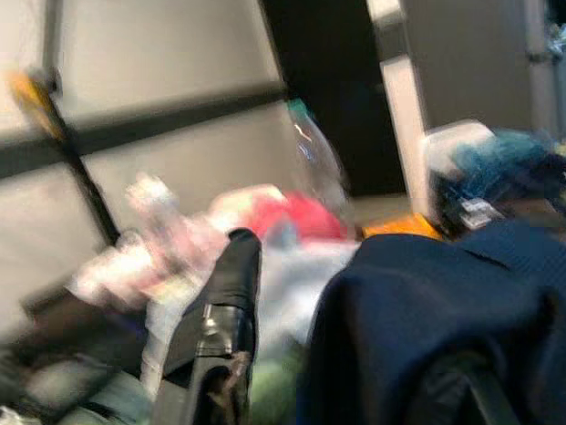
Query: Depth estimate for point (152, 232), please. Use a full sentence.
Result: The z-distance from the camera to point (152, 232) is 62.2 cm.
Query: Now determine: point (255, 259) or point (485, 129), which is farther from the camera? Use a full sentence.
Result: From the camera's viewpoint, the farther of point (255, 259) and point (485, 129) is point (485, 129).
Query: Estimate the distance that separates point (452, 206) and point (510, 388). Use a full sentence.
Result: The real-world distance between point (452, 206) and point (510, 388) is approximately 59.5 cm.
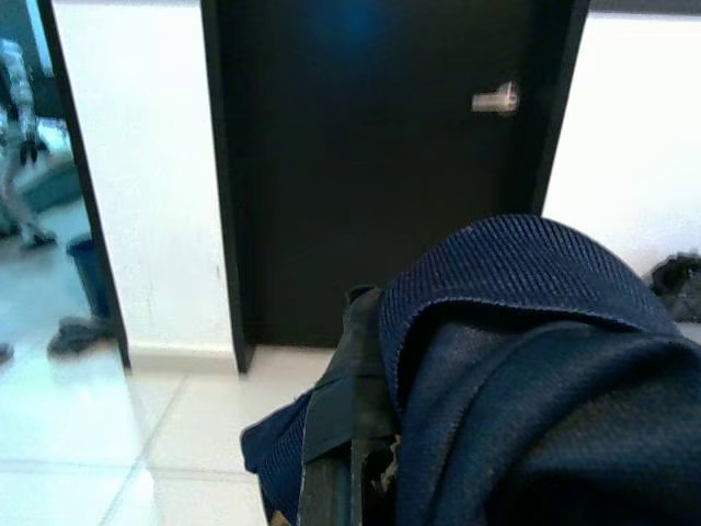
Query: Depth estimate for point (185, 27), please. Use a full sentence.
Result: The z-distance from the camera to point (185, 27) is 93.1 cm.
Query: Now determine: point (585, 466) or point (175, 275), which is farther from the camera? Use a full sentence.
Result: From the camera's viewpoint, the farther of point (585, 466) and point (175, 275) is point (175, 275).
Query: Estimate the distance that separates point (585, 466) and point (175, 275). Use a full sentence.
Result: The real-world distance between point (585, 466) and point (175, 275) is approximately 120.5 cm.
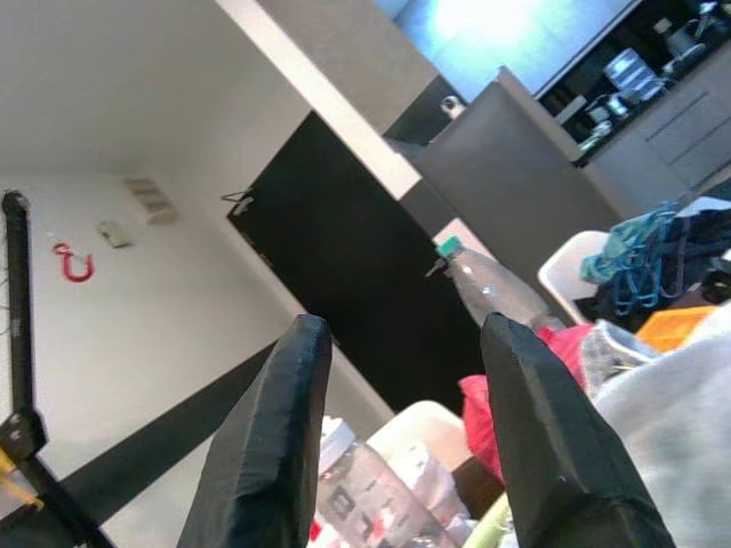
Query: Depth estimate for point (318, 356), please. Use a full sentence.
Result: The z-distance from the camera to point (318, 356) is 8.4 cm.
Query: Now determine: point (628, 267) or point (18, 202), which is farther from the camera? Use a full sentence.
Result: From the camera's viewpoint, the farther of point (628, 267) and point (18, 202) is point (18, 202).
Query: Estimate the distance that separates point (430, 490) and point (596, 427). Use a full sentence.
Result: The real-world distance between point (430, 490) and point (596, 427) is approximately 54.5 cm.
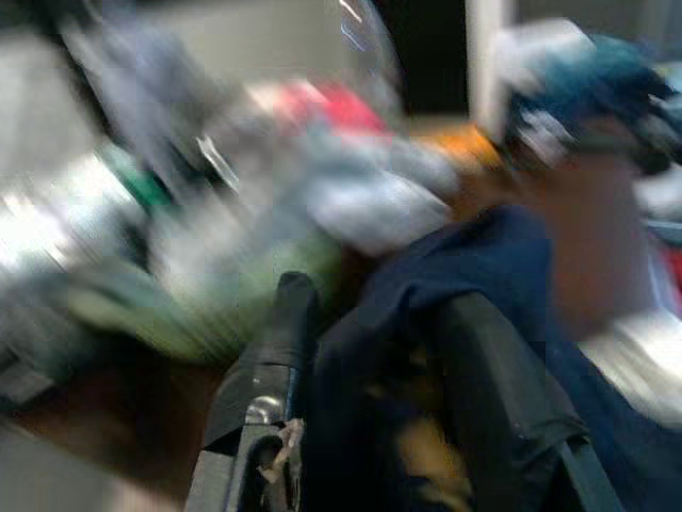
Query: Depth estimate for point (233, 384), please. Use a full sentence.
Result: The z-distance from the camera to point (233, 384) is 7.1 cm.
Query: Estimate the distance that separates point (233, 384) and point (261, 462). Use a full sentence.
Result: The real-world distance between point (233, 384) and point (261, 462) is approximately 1.5 cm.
